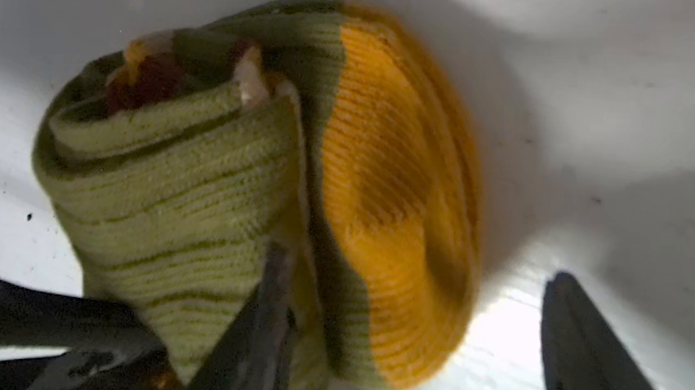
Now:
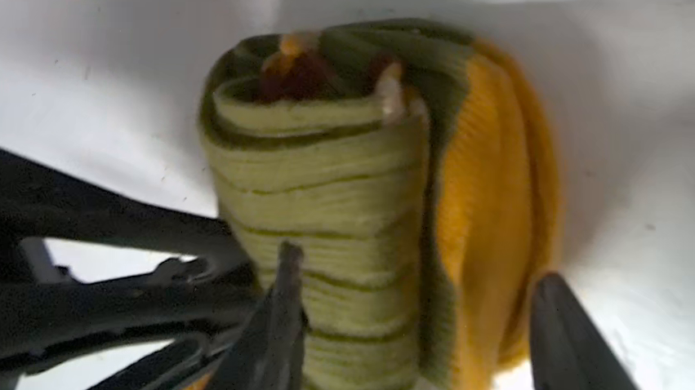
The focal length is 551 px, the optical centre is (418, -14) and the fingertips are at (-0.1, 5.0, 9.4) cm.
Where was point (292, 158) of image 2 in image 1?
[143, 172]
